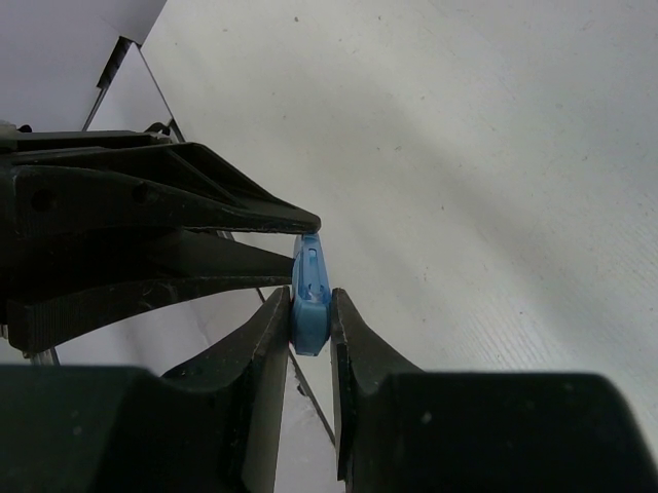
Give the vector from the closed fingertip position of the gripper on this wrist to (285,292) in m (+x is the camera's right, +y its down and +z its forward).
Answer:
(-0.009, -0.003, -0.012)

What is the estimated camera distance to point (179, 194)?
0.524 feet

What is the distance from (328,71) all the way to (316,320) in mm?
329

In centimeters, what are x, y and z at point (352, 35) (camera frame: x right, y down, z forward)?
(2.1, -20.5, 37.8)

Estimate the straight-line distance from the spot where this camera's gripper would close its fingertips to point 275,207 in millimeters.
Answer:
63

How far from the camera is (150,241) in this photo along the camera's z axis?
195 millimetres

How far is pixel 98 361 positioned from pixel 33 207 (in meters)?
0.61

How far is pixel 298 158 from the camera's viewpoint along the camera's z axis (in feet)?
1.34

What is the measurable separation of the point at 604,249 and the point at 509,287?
62mm

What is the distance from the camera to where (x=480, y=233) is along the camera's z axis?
29.8 cm

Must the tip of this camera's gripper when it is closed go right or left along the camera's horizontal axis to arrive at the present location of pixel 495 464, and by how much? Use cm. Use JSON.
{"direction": "right", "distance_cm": 1.9}

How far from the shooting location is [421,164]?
32.9 cm

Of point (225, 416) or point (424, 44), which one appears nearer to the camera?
point (225, 416)

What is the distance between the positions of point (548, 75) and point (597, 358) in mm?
193

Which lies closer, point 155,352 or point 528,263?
point 528,263

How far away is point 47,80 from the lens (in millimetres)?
626

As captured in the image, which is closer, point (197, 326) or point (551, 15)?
point (551, 15)

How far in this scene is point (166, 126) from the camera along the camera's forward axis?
1.806ft

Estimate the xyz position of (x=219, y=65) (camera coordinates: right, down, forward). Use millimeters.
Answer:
(-136, -232, 495)

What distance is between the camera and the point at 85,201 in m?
0.14

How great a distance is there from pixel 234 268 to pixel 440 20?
27.5cm

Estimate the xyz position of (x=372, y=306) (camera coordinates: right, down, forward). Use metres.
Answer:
(0.037, 0.047, 0.348)

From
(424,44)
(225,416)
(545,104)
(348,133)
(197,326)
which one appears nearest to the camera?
(225,416)

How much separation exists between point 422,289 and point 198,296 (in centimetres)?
19.3

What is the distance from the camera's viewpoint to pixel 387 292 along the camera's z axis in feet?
1.12

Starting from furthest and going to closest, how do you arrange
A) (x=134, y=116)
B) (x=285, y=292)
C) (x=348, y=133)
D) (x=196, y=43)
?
(x=134, y=116) → (x=196, y=43) → (x=348, y=133) → (x=285, y=292)

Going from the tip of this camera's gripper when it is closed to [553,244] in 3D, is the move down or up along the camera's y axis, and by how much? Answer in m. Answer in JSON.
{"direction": "up", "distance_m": 0.022}
